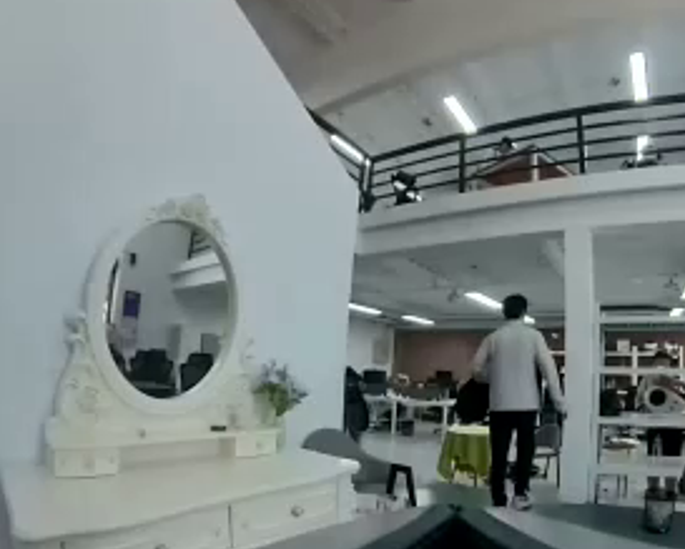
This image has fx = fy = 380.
Depth difference? point (234,151) vs. the dressing table at (169,530). [m] No need to be exact.
Answer: 0.7
Distance between the dressing table at (169,530) and point (214,101) please
[m] No need to be exact.
Answer: 1.3
quick check: point (472,96) or point (575,347) closer to cam?
Answer: point (575,347)
I'd like the distance from the camera to point (201,372). [m] No need to be exact.
Answer: 1.3
How far back from the lens is point (648,38) in m? No need to be exact.
Answer: 3.2
how far point (234,151) from point (472,96)
[m] No need to be exact.
Answer: 4.6
